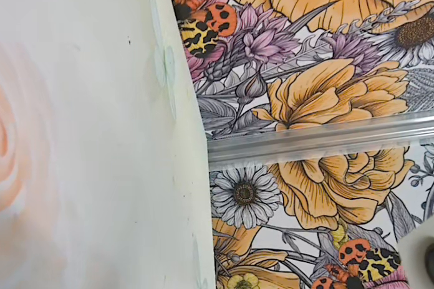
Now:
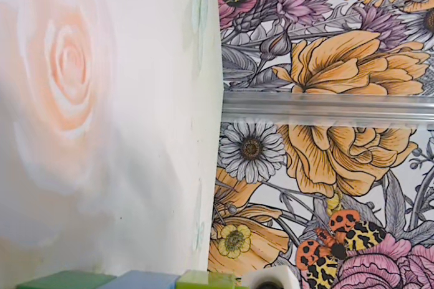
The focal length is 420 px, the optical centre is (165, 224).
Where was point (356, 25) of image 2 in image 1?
[328, 55]
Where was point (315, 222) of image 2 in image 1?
[324, 257]
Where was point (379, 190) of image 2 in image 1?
[384, 214]
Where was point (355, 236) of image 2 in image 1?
[368, 266]
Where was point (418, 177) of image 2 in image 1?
[421, 194]
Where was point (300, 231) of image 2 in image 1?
[310, 270]
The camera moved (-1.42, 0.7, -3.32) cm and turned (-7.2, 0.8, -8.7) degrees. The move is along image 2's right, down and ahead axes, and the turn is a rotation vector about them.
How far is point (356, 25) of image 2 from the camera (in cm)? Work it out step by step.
In image 1: (328, 55)
Lens distortion: small, but non-square pixels can throw off triangulation
Estimated depth ≈ 59.1 cm
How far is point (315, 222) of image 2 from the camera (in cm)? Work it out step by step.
In image 1: (324, 257)
Lens distortion: small
Without the rotation = (324, 257) rotated by (7.2, -0.8, 8.7) degrees = (314, 227)
Disparity in y = 227 − 222 = 5 px, too small to triangulate
Estimated depth ≈ 75.2 cm
